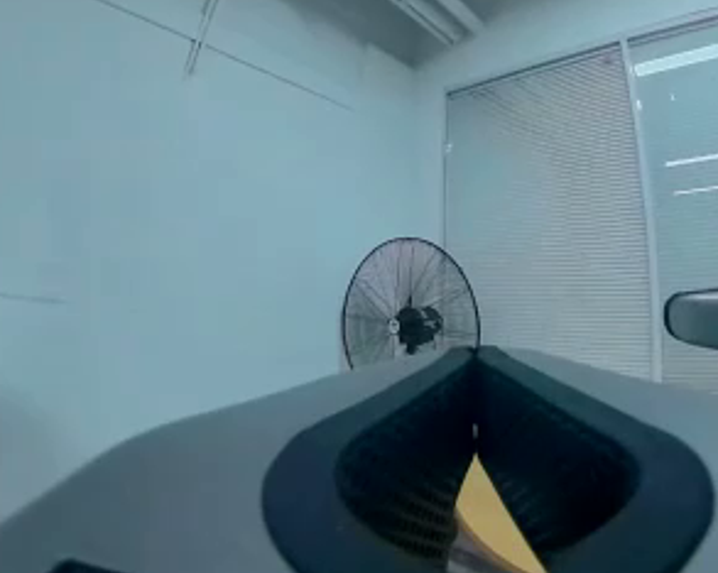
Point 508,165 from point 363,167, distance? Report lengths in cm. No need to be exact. 84
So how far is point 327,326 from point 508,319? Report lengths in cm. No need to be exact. 93
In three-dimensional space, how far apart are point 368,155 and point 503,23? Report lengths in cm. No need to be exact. 120
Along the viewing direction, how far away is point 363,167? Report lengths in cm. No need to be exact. 212
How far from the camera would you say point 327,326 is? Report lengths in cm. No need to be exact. 202
